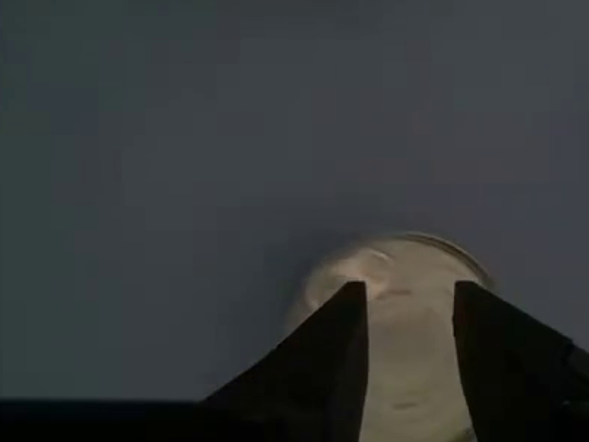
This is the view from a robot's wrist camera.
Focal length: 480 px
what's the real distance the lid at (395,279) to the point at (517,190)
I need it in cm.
8.3
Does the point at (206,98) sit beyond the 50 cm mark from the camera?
No.
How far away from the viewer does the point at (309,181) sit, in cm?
20.6
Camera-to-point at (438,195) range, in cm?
20.8
